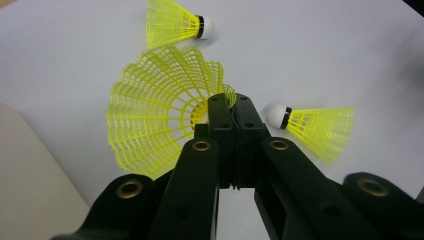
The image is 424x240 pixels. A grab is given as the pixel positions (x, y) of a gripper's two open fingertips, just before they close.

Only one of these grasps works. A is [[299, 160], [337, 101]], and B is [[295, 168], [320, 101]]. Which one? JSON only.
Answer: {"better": "A", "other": "slips"}

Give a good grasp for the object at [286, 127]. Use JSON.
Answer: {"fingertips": [[303, 157], [333, 104]]}

